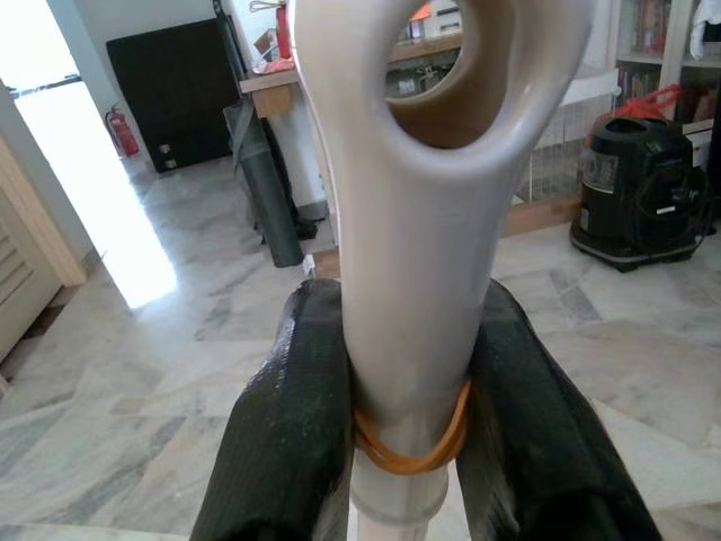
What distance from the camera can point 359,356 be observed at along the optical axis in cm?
6.7

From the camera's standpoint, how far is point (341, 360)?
6.8cm

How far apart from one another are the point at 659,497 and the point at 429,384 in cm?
104.0

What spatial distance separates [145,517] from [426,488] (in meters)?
1.113

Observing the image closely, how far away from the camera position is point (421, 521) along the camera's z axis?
4.16 inches

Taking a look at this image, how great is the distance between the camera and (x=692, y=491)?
0.853m

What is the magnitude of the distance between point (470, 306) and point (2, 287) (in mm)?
2059

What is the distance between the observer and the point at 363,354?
66 millimetres

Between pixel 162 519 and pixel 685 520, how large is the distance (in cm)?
101.5

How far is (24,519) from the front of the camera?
3.347ft

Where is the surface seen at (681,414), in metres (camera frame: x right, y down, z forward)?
(0.669, 0.308, 0.966)

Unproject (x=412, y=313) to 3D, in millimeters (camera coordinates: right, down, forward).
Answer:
(6, 6, 60)

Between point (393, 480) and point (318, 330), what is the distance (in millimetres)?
33

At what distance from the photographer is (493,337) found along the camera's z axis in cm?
7.1

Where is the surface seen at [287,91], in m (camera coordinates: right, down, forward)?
(-0.247, -0.567, 1.467)

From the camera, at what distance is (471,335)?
0.065 metres

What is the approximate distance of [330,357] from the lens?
67 mm
